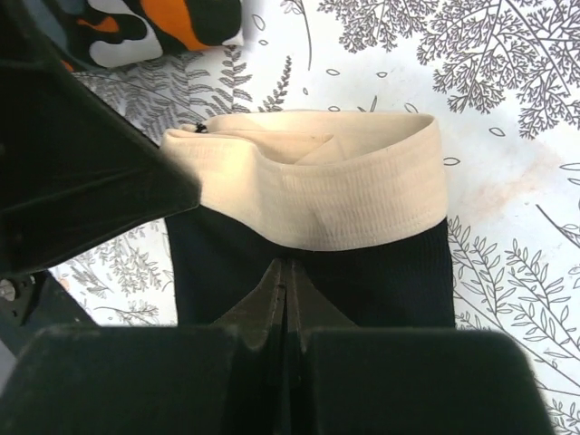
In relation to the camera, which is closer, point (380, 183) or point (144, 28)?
point (380, 183)

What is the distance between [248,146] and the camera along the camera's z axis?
0.151 metres

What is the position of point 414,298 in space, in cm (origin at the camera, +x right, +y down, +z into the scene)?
(5.2, 3.2, 14.8)

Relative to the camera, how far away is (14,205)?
0.102 m

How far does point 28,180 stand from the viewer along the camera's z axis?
0.107m

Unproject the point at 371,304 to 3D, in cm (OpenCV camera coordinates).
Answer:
(3.5, 3.6, 15.3)

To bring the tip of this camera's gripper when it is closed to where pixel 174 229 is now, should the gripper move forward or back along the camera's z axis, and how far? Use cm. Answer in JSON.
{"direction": "forward", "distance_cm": 3.1}

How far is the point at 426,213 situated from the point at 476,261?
0.148 ft

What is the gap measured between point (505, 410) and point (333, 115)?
139 millimetres

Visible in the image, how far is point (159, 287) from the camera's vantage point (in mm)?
229

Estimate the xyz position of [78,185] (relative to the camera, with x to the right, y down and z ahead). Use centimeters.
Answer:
(-7.1, -1.2, 11.8)

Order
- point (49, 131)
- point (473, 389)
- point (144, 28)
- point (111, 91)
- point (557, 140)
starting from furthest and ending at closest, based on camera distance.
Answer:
point (111, 91) → point (144, 28) → point (557, 140) → point (49, 131) → point (473, 389)

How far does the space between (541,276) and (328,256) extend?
85mm

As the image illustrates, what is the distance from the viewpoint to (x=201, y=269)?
17.8 cm

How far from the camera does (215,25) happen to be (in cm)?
14.8

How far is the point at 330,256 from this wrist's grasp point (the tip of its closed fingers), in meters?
0.019

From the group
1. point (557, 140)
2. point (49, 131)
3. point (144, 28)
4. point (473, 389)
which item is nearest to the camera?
point (473, 389)

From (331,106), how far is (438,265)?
0.082m

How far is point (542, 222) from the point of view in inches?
5.33

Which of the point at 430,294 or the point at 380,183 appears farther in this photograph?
the point at 430,294

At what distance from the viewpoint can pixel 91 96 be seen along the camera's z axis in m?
0.107

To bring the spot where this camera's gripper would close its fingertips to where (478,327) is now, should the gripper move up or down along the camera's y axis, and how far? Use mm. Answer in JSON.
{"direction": "down", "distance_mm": 29}

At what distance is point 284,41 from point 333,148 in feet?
0.184

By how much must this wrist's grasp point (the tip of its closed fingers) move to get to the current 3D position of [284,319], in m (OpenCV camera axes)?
(0.000, 0.005, -0.060)

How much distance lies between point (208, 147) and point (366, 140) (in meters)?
0.066

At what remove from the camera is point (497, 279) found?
14.6 centimetres

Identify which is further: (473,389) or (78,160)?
(78,160)
